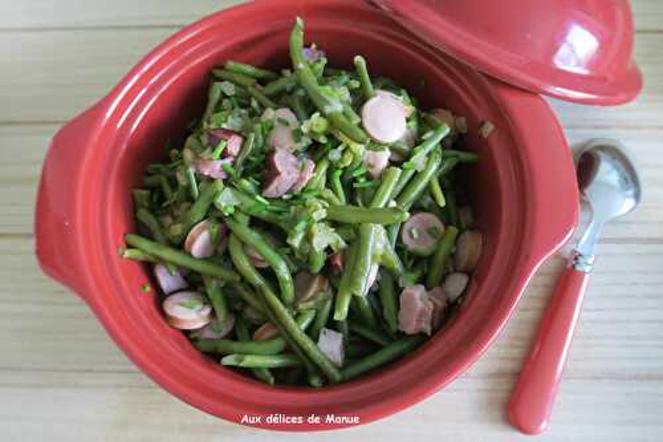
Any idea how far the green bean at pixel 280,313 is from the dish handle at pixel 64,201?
about 5.0 inches
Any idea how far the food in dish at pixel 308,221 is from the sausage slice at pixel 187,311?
about 3.3 inches
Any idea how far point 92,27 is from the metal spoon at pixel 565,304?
about 13.9 inches
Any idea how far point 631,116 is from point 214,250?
about 10.9 inches
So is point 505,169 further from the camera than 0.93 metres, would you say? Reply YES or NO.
NO
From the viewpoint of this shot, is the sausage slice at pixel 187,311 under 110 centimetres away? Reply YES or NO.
YES
